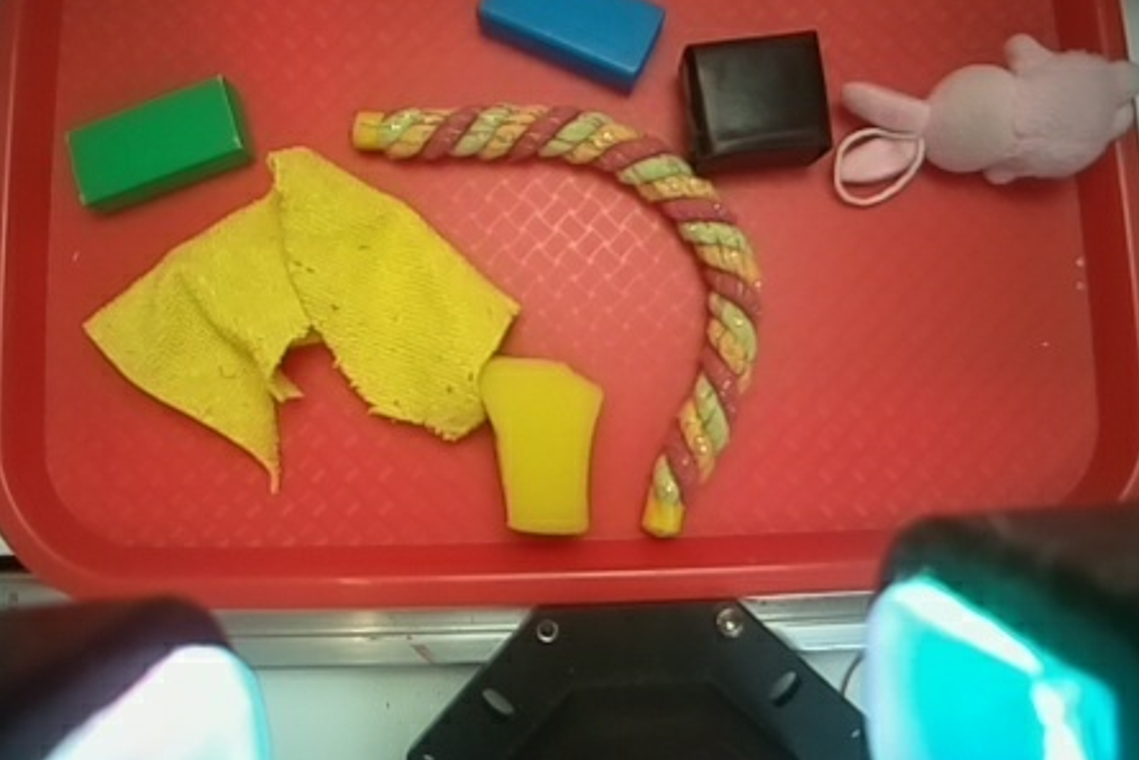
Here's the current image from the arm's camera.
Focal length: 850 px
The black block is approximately forty-nine millimetres in width.
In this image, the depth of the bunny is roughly two hundred eighty-one millimetres.
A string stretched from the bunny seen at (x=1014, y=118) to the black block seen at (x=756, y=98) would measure eighty-eight millimetres.
